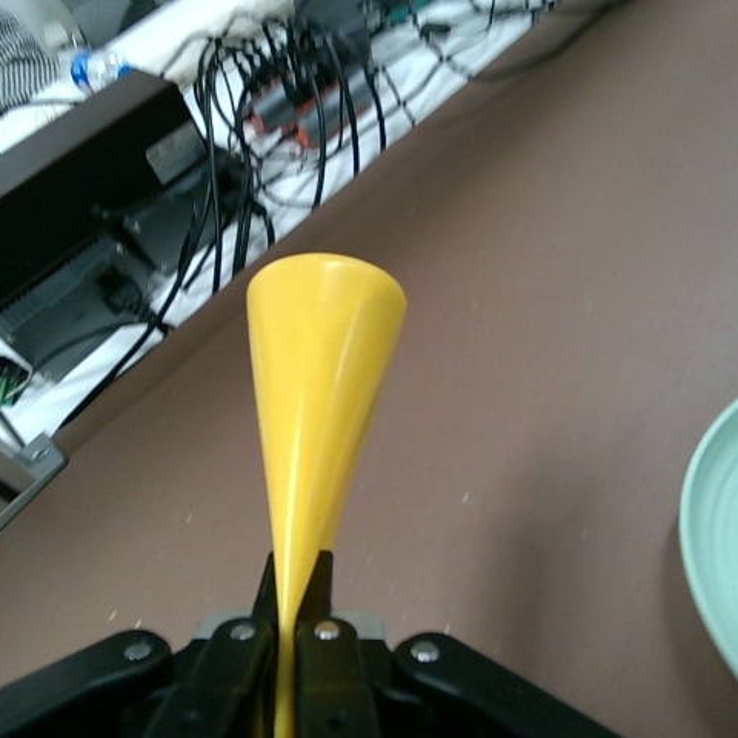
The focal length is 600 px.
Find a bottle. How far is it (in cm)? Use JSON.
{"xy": [94, 69], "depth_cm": 82.4}
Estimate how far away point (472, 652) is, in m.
0.110
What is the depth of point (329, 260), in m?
0.151
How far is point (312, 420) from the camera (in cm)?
13.7
